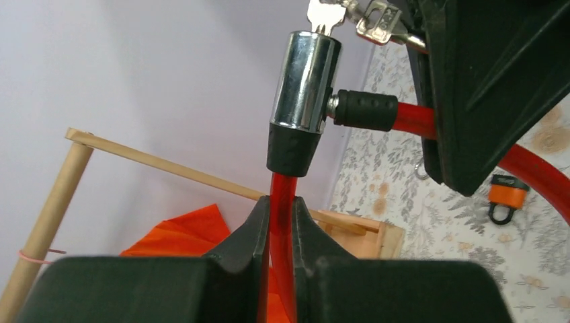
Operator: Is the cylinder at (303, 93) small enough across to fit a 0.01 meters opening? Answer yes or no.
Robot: no
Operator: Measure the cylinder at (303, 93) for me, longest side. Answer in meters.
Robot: 0.038 meters
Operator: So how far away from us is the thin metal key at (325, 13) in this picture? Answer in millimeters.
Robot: 119 millimeters
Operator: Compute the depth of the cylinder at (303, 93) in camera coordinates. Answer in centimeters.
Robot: 11.7 centimeters
